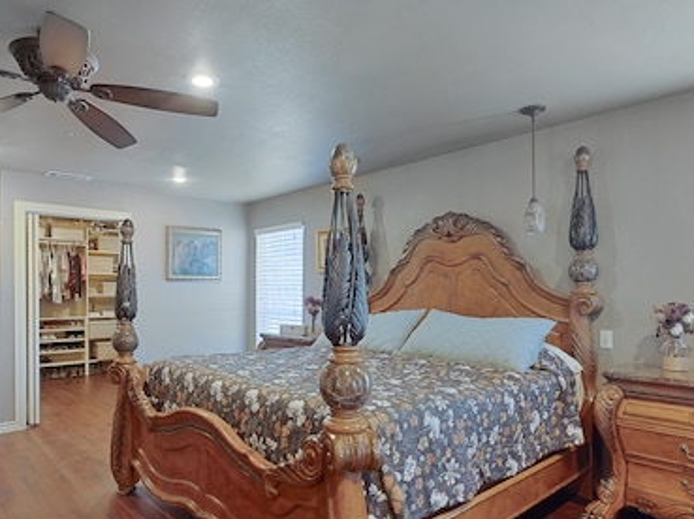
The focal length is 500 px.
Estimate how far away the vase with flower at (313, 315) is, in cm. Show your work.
Endpoints: (312, 295), (314, 336)
Physical size: about 40.9 cm
Size in pixels = sqrt((314 - 312)^2 + (336 - 295)^2) = 41 px
Distance from the camera = focal length * physical size / size in pixels = 500 * 40.9 / 41 = 498.8 cm
